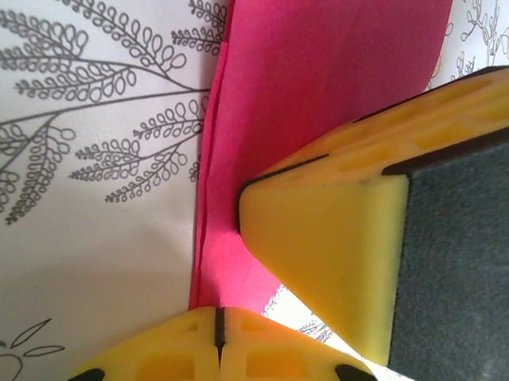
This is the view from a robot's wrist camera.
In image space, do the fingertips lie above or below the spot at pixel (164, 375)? above
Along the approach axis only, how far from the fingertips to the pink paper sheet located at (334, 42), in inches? roughly 1.2in
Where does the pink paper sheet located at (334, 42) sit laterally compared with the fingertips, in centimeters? 2.9cm right
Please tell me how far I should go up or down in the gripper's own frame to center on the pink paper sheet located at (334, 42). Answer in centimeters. 6.5cm up
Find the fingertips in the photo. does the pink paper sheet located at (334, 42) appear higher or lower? higher
